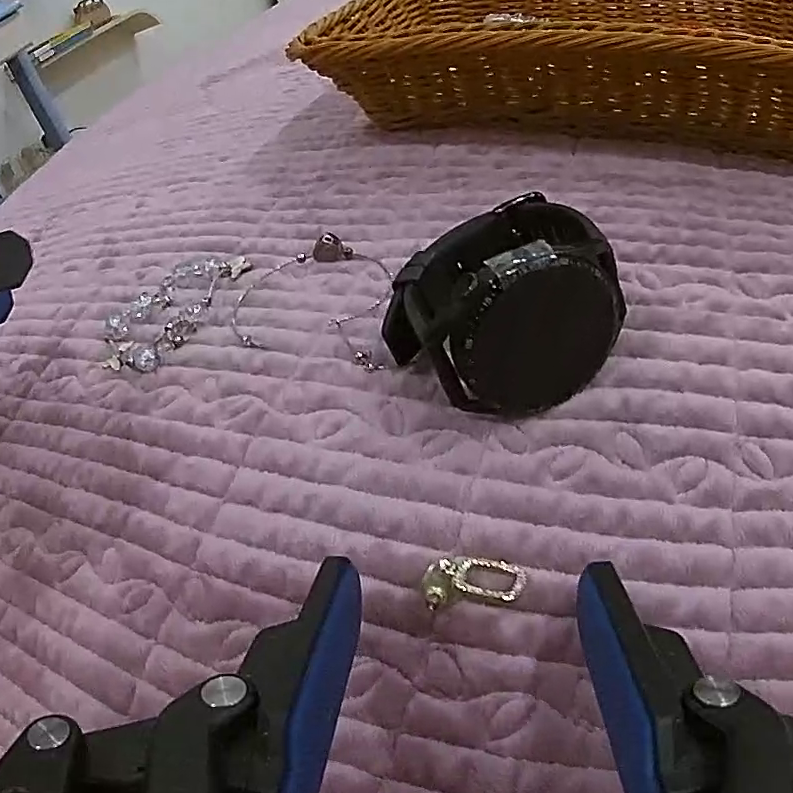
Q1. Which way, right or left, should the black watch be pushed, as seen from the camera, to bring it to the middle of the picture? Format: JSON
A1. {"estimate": "left"}

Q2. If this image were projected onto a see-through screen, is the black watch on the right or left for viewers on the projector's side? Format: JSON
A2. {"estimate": "right"}

